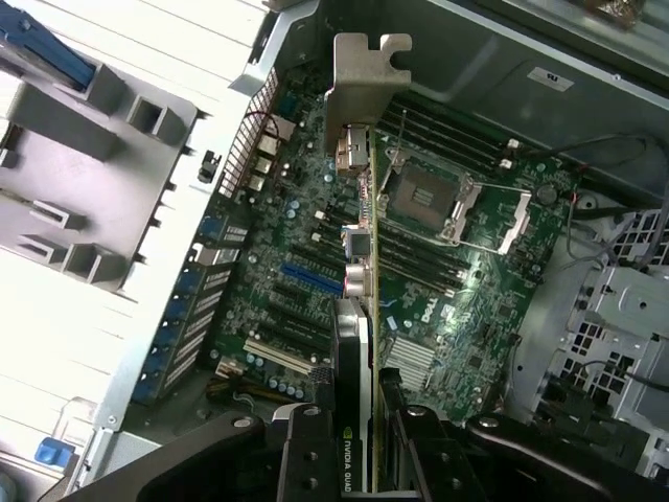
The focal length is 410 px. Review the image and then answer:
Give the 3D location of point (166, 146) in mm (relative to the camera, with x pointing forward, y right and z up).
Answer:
(413, -168, 110)

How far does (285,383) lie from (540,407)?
0.238 meters

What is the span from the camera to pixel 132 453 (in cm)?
25.7

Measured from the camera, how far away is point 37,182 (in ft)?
1.338

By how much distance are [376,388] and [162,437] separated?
19.5 cm

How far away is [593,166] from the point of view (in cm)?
40.7

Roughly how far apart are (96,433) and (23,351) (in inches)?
9.41

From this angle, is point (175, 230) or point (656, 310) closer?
point (175, 230)

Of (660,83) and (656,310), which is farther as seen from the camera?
(656,310)

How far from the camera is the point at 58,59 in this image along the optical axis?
0.328m

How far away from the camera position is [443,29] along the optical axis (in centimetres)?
29.3

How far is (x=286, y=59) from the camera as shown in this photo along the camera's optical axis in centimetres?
32.6

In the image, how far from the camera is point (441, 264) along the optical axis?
0.407m

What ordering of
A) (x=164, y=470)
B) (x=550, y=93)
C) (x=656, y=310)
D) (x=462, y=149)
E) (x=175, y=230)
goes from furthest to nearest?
(x=462, y=149) → (x=656, y=310) → (x=550, y=93) → (x=175, y=230) → (x=164, y=470)

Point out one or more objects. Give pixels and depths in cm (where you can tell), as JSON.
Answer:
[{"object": "motherboard", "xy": [460, 303], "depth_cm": 41.1}, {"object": "gpu", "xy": [368, 263]}]

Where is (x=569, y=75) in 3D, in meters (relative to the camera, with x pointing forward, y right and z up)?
(0.282, 0.164, 0.125)

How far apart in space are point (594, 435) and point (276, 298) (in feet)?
0.986

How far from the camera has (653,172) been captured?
365mm
